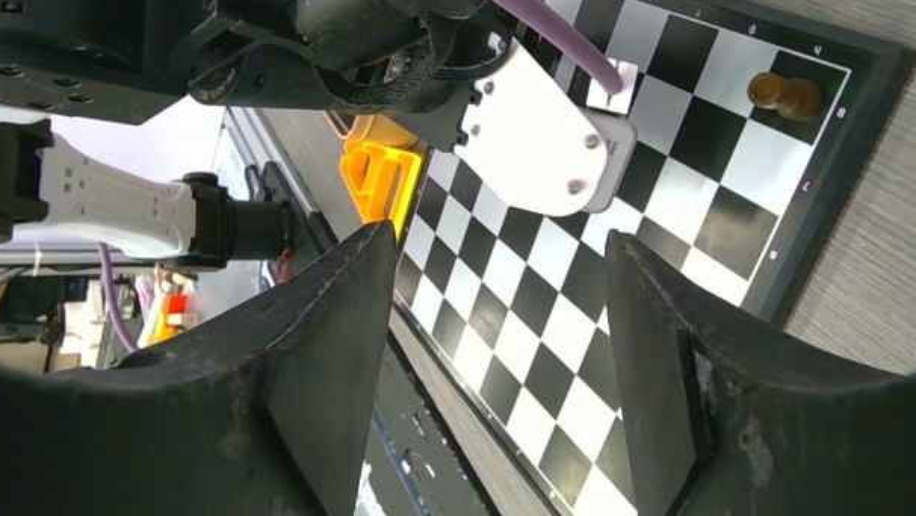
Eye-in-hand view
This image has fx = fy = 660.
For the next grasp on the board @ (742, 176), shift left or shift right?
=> right
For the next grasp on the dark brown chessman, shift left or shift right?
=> right
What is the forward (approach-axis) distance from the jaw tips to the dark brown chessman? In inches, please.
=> 3.8
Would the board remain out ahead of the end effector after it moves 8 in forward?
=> Nope.
